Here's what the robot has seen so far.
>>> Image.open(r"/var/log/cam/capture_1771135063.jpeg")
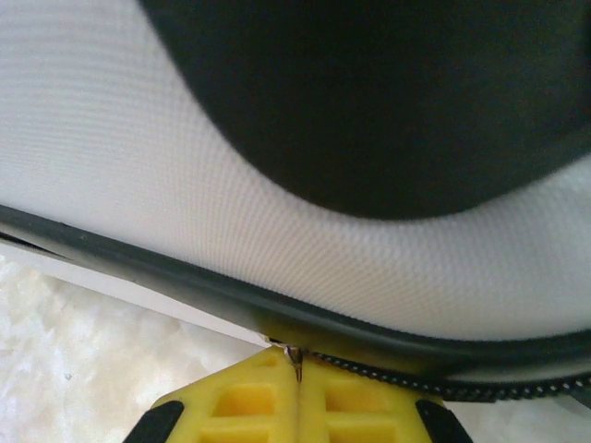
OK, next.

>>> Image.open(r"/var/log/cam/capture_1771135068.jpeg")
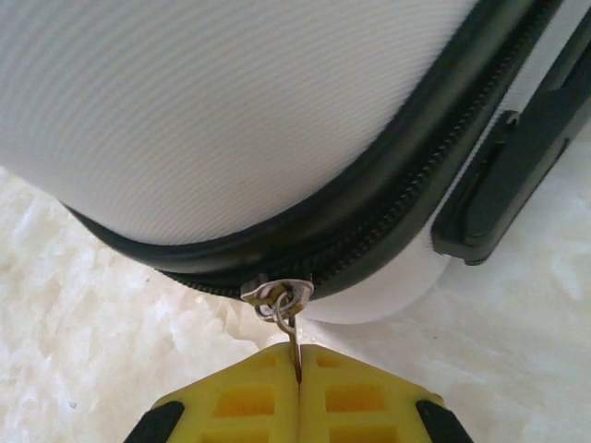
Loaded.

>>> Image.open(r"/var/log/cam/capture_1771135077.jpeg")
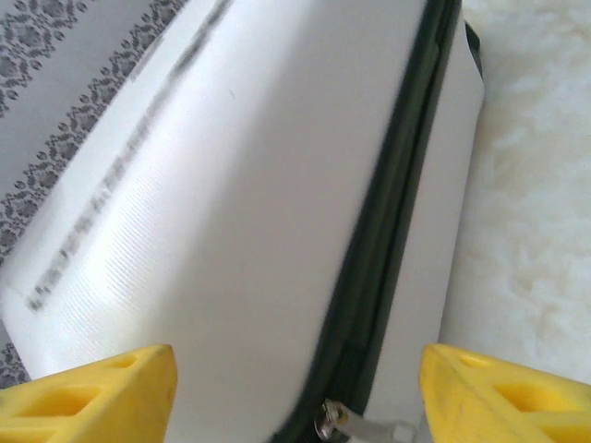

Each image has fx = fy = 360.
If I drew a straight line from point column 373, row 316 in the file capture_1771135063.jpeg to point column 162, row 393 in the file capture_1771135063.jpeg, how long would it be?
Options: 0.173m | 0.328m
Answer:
0.173m
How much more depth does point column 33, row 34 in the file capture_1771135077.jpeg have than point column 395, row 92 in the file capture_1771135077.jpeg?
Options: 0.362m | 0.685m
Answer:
0.362m
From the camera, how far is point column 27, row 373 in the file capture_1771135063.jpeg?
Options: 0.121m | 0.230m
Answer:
0.230m
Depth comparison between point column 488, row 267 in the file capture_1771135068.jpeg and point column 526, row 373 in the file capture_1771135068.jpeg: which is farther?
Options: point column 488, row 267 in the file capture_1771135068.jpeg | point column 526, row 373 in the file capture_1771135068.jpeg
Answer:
point column 488, row 267 in the file capture_1771135068.jpeg
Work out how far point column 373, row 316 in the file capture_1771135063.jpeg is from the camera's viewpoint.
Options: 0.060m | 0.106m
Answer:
0.060m
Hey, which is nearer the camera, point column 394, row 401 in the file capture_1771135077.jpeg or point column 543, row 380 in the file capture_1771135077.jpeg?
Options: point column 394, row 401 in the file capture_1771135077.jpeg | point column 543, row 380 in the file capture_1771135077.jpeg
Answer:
point column 543, row 380 in the file capture_1771135077.jpeg
